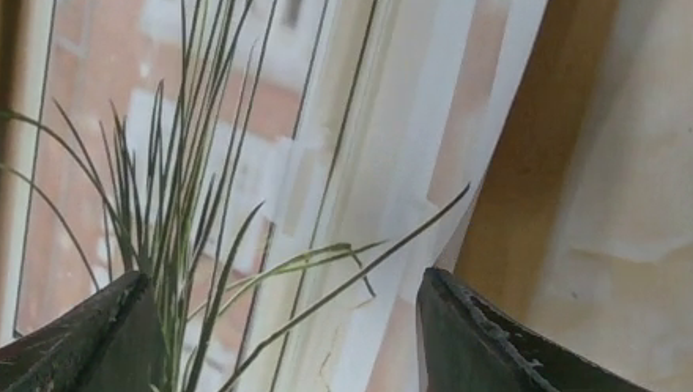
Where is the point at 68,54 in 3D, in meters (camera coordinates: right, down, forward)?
(-0.093, -0.047, 0.220)

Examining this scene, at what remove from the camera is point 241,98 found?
0.630ft

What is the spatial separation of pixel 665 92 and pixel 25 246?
215 mm

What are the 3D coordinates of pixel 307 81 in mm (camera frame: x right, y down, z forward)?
(-11, -31, 182)

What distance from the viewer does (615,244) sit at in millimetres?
155

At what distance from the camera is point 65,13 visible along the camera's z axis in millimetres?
217

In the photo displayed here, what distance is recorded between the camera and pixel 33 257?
9.65 inches

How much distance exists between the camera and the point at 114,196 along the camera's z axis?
221 mm

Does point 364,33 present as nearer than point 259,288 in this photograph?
Yes

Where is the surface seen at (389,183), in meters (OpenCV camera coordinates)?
(0.011, -0.003, 0.177)

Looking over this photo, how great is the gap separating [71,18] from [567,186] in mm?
162

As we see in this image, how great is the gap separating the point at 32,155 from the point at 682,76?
204mm

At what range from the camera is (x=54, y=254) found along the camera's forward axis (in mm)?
240

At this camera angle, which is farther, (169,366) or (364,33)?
(169,366)

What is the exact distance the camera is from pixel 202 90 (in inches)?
7.80

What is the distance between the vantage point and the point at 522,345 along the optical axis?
0.330ft

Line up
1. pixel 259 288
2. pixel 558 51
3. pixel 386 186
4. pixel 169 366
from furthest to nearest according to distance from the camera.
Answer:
pixel 169 366 > pixel 259 288 > pixel 386 186 > pixel 558 51

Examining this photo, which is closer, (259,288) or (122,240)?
(259,288)

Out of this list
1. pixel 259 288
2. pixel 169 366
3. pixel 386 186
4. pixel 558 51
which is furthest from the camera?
pixel 169 366

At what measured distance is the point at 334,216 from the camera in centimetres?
18.6

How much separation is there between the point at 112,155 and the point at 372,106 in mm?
94

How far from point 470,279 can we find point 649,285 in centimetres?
4.0
